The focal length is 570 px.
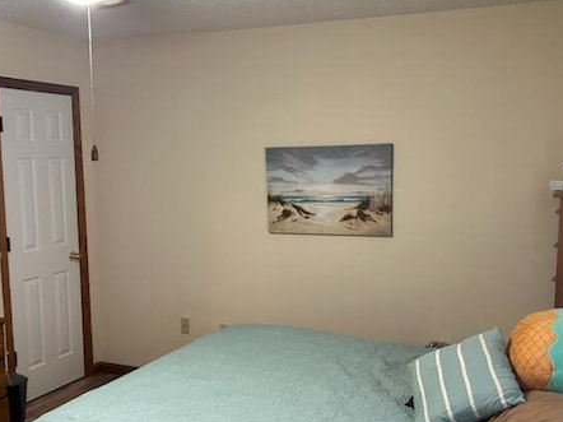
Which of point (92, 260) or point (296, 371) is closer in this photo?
point (296, 371)

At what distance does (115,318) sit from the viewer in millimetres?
4462

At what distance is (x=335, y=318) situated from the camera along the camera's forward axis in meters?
3.75

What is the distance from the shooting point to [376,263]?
3.61 metres

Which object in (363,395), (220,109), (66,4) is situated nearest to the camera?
(363,395)

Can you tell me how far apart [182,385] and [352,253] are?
1607 millimetres

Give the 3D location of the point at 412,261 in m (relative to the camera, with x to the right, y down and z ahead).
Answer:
(0.82, 0.32, 3.52)

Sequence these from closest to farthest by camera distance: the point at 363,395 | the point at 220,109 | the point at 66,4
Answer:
the point at 363,395 → the point at 66,4 → the point at 220,109

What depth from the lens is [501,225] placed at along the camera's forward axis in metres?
3.29

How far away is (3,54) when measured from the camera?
3.70 metres

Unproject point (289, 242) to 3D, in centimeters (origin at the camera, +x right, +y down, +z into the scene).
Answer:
(6, 22, 385)

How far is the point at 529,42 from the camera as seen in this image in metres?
3.18

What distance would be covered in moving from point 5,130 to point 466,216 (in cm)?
291

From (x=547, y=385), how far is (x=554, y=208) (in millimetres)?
1589

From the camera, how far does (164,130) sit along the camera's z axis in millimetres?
4167

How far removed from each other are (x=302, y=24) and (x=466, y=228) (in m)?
1.65

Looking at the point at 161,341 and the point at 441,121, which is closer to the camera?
the point at 441,121

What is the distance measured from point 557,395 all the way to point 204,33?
3.16 m

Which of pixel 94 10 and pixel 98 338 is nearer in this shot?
pixel 94 10

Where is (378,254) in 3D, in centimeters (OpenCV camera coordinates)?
(62, 28, 360)

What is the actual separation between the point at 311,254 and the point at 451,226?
0.94 meters

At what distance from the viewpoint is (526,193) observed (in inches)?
127

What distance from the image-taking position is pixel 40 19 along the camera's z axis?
3655 mm
